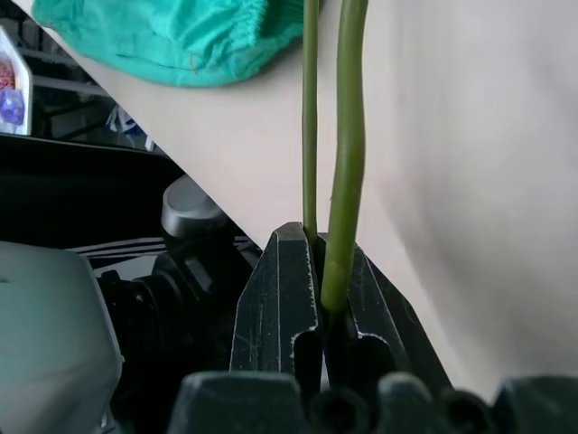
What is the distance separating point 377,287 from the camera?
6.8 cm

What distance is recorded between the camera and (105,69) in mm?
291

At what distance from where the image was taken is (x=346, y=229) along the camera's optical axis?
0.192 ft

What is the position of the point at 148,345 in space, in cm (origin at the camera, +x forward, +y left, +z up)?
(29.4, 11.5, -10.8)

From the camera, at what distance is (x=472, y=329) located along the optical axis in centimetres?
10.7

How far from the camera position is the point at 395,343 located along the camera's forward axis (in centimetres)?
5.8

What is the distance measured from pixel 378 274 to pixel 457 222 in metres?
0.05

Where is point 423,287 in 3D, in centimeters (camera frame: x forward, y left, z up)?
(11.7, -4.5, -2.4)

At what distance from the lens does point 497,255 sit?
0.333 ft

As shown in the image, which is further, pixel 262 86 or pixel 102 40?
pixel 102 40

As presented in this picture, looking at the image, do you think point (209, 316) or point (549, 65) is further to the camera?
point (209, 316)

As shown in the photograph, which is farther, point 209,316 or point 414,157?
point 209,316

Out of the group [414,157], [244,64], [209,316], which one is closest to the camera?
[414,157]

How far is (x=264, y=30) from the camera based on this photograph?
14.2 centimetres

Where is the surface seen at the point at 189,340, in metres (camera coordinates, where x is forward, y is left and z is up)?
(0.311, 0.085, -0.109)

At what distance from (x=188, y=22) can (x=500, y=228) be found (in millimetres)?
173

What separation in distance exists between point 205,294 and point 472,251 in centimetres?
26.8

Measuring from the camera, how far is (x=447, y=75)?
0.360 ft

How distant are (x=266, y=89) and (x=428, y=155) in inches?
3.14

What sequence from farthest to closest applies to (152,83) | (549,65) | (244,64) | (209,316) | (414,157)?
(209,316) > (152,83) > (244,64) > (414,157) > (549,65)

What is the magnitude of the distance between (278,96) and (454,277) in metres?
0.10

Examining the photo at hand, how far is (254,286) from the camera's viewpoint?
0.07 m

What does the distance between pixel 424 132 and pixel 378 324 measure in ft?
0.25
